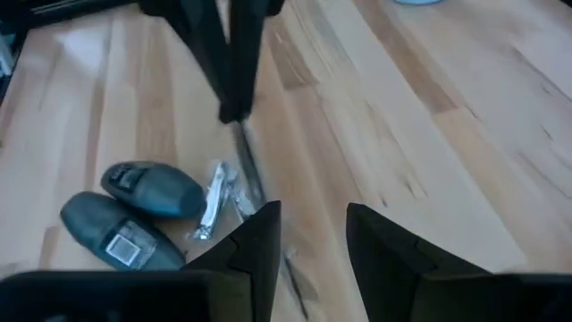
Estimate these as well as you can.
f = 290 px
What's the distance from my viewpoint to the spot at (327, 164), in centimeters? 28 centimeters
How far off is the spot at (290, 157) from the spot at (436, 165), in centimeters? 14 centimeters
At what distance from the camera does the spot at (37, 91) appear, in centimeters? 39 centimeters
